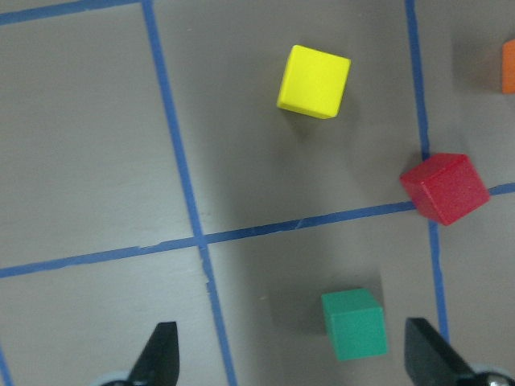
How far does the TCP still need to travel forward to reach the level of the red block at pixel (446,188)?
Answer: The axial distance from the jaws to the red block at pixel (446,188) is 17.9 cm.
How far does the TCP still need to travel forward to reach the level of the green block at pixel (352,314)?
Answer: The axial distance from the jaws to the green block at pixel (352,314) is 18.0 cm.
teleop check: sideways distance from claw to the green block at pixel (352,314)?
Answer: Lining my fingers up with the green block at pixel (352,314) takes a sideways move of 7.3 cm right.
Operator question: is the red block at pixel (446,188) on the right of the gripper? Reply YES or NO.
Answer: YES
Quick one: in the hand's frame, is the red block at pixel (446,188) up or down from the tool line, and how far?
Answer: The up/down move of the end effector in its own frame that lines it up with the red block at pixel (446,188) is 4.3 cm up.
